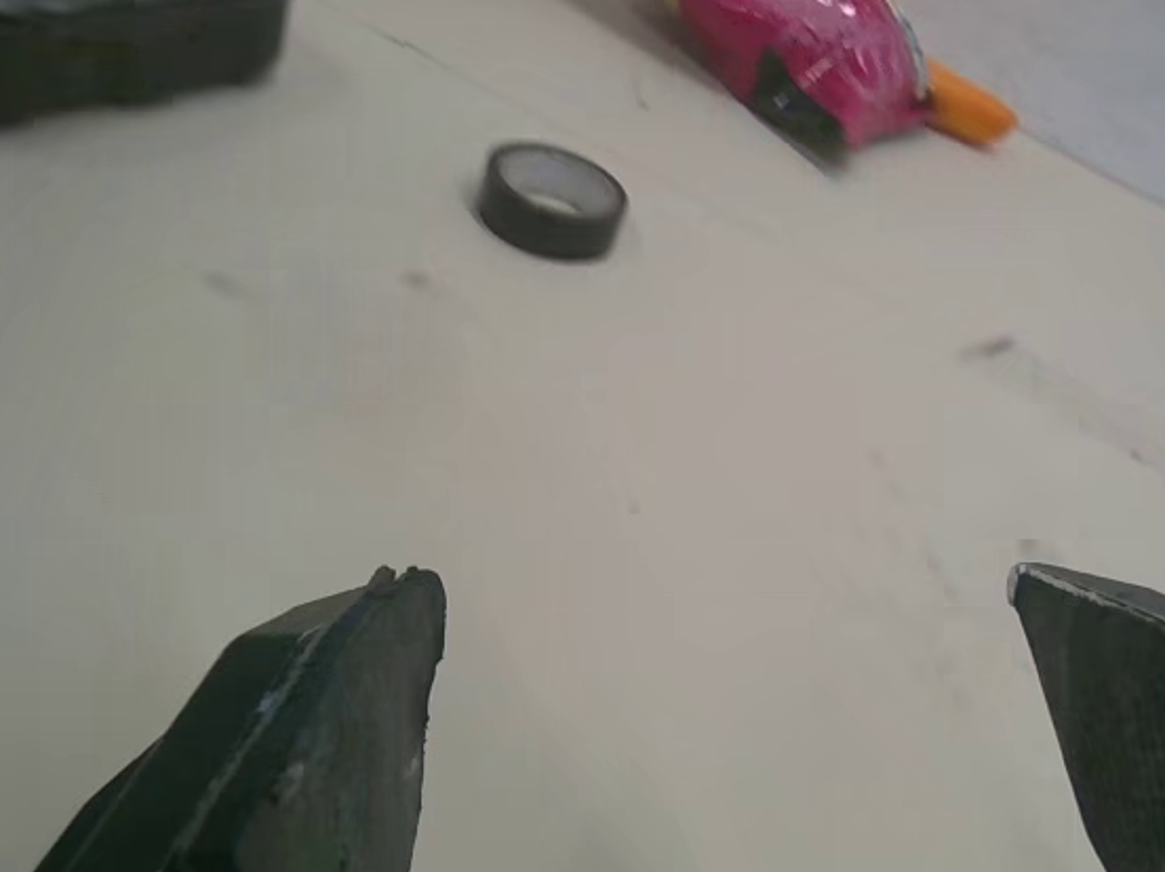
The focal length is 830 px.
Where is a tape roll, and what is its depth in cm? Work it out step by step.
Pixel: (555, 196)
Endpoints: (482, 179), (620, 225)
Size in the image = sqrt((620 - 482)**2 + (225 - 179)**2) = 145 px
Actual size ~ 4.9 cm
Depth = focal length * actual size / size in the image = 830 * 4.9 / 145 = 28.0 cm
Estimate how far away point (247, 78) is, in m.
0.29
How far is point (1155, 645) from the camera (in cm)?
7.2
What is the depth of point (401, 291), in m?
0.24
